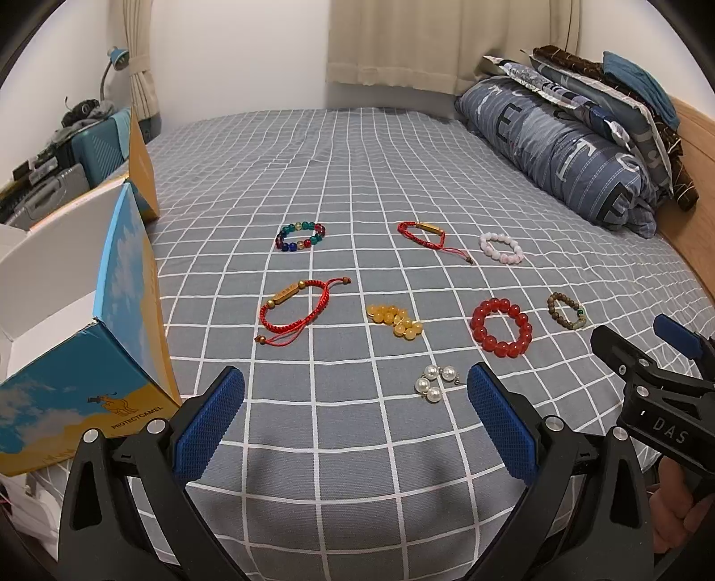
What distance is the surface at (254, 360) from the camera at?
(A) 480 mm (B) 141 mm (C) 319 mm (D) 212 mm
D
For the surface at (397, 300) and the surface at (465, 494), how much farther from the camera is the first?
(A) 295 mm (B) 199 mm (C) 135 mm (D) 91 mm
C
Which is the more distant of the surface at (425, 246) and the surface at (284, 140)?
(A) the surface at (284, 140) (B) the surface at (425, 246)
A
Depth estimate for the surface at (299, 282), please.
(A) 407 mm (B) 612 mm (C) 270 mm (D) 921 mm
C
